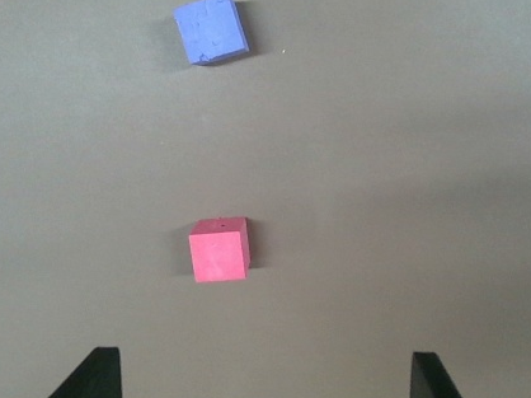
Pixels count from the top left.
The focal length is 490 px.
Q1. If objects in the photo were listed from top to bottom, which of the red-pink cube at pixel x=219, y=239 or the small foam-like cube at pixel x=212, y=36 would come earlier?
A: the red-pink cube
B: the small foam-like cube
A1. B: the small foam-like cube

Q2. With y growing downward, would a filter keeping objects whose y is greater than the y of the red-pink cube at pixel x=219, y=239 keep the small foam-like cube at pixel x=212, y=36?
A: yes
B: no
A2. B: no

